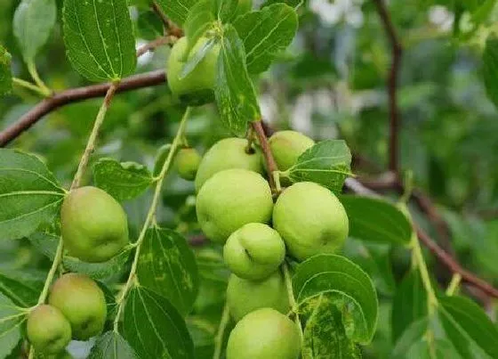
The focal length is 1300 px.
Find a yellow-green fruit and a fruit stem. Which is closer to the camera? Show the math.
Yellow-green fruit: at (310, 220), depth: about 48.5 cm
Fruit stem: at (150, 217), depth: about 56.2 cm
Comparison: 48.5 < 56.2
Closer: yellow-green fruit
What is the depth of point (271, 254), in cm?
48.2
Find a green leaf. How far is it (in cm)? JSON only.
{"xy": [235, 85], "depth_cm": 50.3}
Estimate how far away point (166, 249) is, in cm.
58.5
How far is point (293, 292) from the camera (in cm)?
49.5
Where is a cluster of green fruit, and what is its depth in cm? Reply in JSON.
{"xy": [80, 291], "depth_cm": 48.8}
